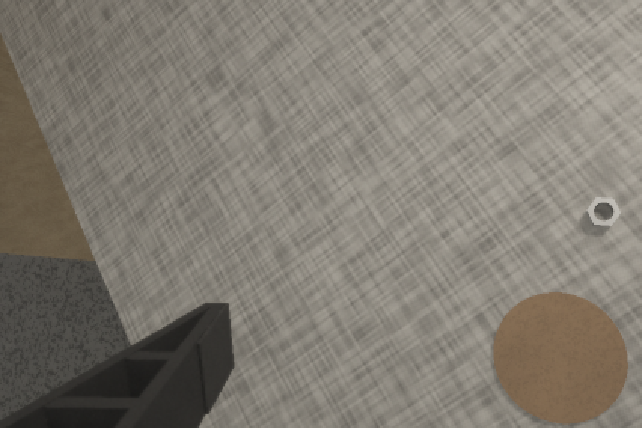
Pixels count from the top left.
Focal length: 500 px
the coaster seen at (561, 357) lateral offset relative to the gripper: right 11 centimetres
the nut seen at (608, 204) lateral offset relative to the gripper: right 14 centimetres
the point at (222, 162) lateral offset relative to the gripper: left 17 centimetres
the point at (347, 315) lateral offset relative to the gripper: left 5 centimetres
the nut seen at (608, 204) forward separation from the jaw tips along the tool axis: 26 centimetres
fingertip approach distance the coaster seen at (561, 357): 23 centimetres
